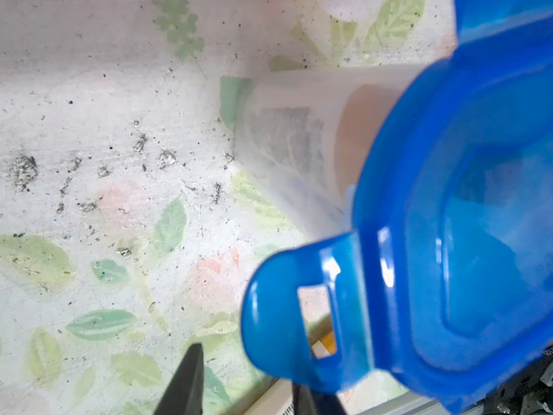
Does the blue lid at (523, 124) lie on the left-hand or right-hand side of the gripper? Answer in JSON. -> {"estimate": "right"}
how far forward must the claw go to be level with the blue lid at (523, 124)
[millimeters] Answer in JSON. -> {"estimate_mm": 9}
